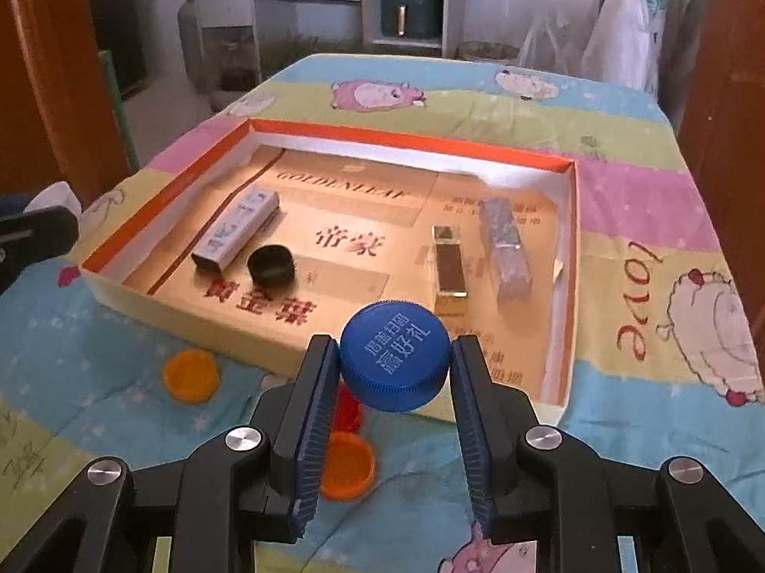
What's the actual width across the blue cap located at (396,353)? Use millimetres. About 28 mm across.
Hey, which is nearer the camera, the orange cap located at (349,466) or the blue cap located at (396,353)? The blue cap, I think.
